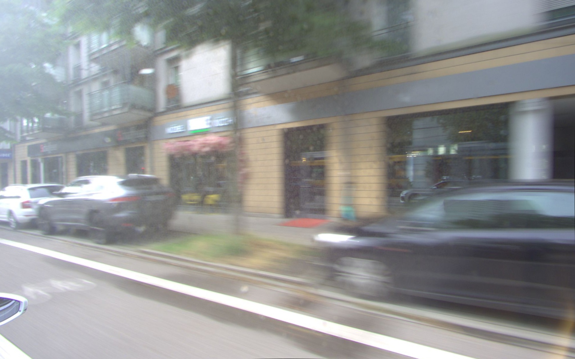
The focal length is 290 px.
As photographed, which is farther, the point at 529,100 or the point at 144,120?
the point at 144,120

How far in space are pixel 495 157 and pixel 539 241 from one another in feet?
18.3

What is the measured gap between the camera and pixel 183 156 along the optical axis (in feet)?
45.1

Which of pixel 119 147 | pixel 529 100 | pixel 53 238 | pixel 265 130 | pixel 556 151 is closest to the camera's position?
pixel 529 100

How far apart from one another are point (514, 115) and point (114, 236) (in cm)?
1070

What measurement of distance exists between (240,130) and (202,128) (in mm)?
6553

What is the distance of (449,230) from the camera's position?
3300 mm

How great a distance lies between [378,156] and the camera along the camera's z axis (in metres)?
8.31

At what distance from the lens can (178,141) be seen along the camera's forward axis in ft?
42.0

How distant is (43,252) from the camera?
6.42 metres

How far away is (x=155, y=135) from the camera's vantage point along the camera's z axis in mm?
13650

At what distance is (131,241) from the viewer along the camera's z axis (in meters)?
7.36

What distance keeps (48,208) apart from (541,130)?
1305cm

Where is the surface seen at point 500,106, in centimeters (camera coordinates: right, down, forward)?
(516, -184, 714)

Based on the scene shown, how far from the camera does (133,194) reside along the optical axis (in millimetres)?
7130

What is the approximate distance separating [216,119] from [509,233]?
10.3 m

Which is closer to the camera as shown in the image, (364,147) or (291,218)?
(364,147)

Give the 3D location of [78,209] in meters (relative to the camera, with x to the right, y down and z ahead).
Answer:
(-5.44, 0.62, 7.64)

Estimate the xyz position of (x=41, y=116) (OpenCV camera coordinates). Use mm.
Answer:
(-14161, -3791, 16921)

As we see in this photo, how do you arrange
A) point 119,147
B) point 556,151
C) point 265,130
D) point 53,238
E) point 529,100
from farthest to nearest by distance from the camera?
point 119,147
point 556,151
point 265,130
point 53,238
point 529,100

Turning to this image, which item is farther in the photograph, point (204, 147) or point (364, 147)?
point (204, 147)

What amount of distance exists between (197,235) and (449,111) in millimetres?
7295

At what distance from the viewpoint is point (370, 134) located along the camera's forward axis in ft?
27.7
